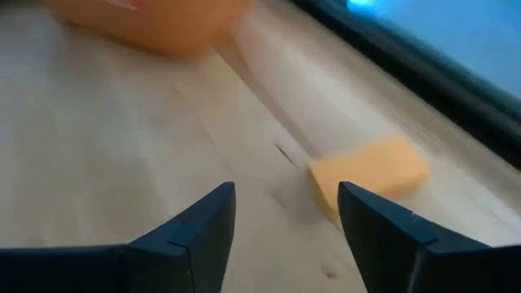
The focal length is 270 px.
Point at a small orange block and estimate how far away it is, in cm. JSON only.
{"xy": [371, 181], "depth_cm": 14.0}
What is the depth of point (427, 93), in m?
0.19
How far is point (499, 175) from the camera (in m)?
0.16
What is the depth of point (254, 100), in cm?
19.8
